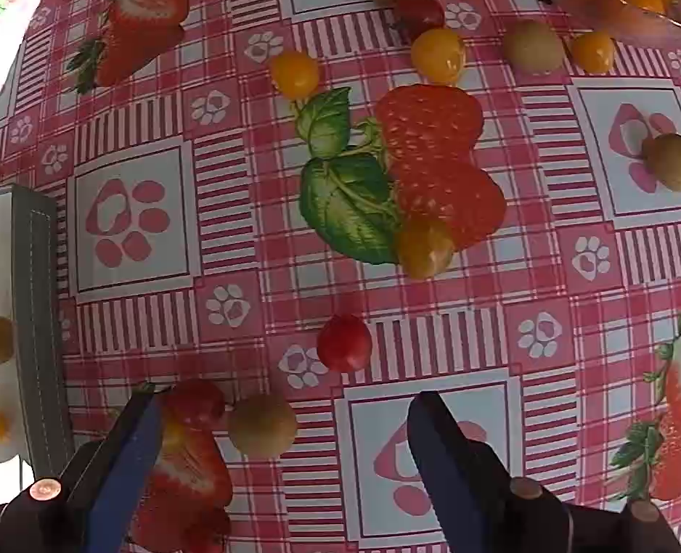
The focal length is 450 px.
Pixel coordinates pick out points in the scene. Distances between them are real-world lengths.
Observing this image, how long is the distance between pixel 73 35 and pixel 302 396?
25.0 centimetres

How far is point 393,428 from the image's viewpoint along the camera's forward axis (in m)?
0.171

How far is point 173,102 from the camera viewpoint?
0.196 m

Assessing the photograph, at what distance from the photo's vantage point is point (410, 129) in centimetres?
18.2

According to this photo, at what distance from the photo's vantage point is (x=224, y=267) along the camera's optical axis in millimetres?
185

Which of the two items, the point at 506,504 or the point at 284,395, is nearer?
the point at 506,504

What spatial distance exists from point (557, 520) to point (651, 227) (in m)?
0.159

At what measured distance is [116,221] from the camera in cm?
19.2

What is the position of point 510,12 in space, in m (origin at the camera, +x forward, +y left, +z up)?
(0.182, -0.088, 0.129)

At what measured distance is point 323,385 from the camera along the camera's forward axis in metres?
0.176

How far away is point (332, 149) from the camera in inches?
7.27

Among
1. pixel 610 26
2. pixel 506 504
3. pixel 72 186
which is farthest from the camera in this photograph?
pixel 72 186

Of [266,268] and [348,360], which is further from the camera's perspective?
[266,268]

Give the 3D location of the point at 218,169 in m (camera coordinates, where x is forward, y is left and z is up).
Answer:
(0.190, 0.053, 0.048)

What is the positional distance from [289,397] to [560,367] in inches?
4.46

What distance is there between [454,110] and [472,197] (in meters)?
0.040

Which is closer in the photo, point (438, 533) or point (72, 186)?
point (438, 533)

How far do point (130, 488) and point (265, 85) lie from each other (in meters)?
0.174

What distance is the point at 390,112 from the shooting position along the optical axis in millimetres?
184

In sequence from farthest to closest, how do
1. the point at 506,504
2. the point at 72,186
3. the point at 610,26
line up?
the point at 72,186 > the point at 610,26 > the point at 506,504

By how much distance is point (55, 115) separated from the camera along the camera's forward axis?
0.675ft

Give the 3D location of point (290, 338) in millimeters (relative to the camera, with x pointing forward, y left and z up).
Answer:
(179, 20, -25)

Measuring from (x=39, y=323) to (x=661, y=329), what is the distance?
0.286 m
